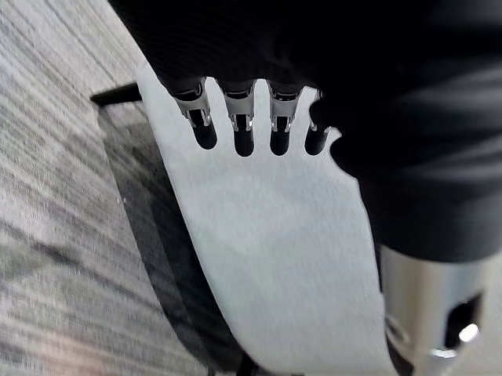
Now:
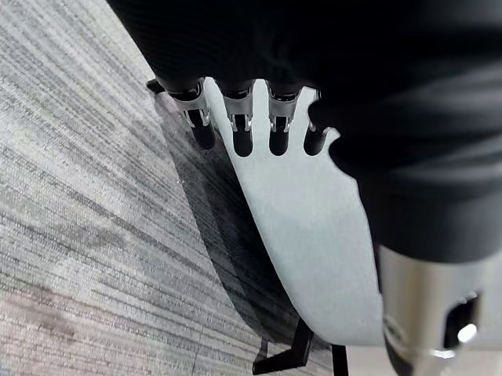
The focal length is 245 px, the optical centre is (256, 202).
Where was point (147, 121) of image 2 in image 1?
[86, 136]
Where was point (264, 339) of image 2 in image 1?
[211, 369]
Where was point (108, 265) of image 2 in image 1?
[22, 295]
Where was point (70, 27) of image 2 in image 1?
[5, 37]
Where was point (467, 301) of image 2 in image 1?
on the gripper
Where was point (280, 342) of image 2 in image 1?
[230, 371]
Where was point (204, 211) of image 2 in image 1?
[148, 231]
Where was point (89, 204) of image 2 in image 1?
[4, 227]
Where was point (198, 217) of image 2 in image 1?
[139, 238]
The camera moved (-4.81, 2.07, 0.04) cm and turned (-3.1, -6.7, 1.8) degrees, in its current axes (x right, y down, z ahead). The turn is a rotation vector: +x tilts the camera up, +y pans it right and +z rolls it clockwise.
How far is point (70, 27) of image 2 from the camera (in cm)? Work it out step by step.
Match in image 1: (5, 37)
Lens distortion: too large to triangulate
Estimated depth ≈ 39.9 cm
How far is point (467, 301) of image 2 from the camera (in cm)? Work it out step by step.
Match in image 1: it moves with the camera, so can't triangulate
Estimated depth ≈ 6.3 cm
